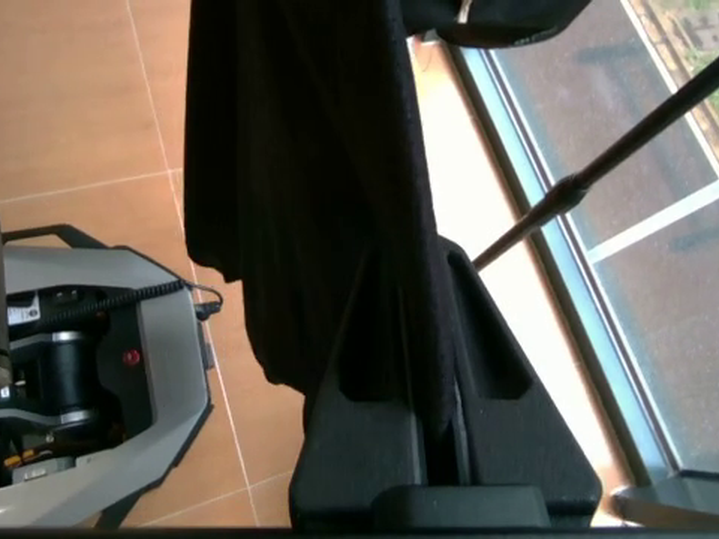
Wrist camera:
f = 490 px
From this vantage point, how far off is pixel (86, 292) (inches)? 36.6 in
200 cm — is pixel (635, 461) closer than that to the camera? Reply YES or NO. YES
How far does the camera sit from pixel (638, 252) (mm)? 1272 mm
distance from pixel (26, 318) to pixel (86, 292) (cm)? 11.5 cm
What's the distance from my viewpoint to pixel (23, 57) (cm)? 126.9 cm
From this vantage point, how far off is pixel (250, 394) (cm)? 113.5 cm
